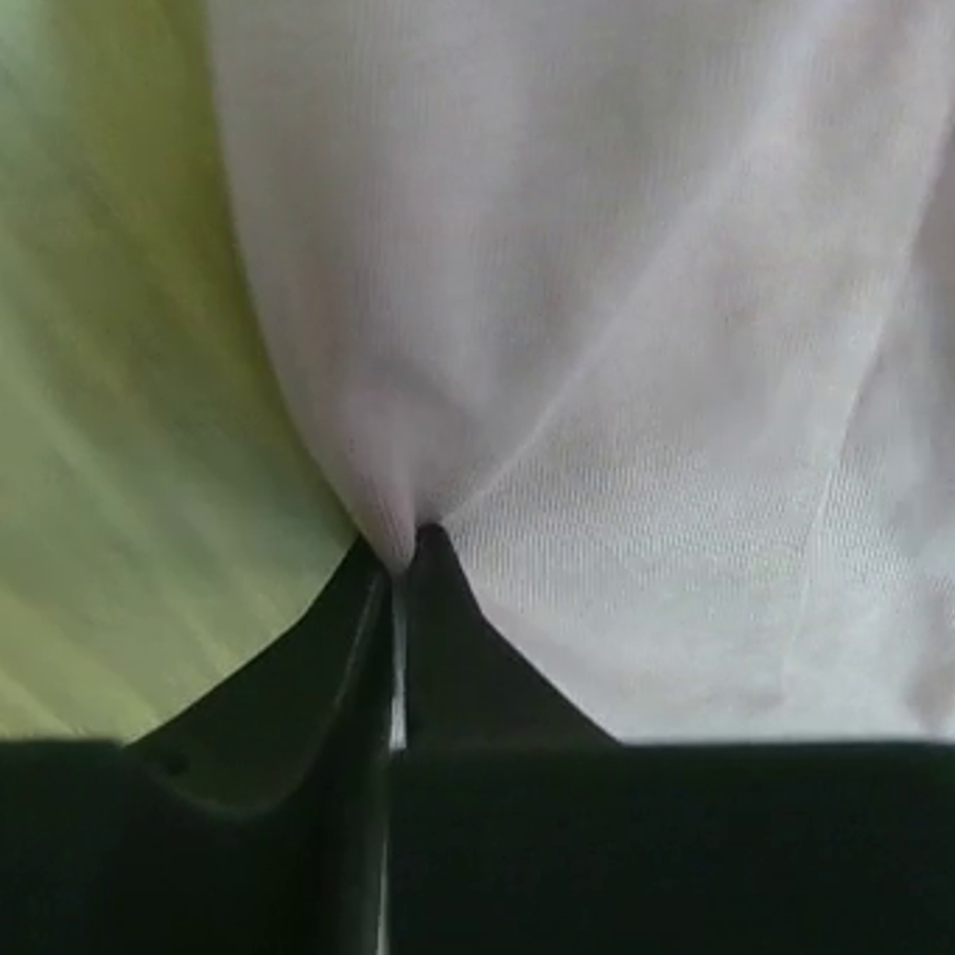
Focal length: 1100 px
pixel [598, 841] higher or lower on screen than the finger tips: lower
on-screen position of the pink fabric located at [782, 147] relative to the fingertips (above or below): above
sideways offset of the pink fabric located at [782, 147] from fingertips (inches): 1.8 to the right
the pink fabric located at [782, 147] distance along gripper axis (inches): 0.9
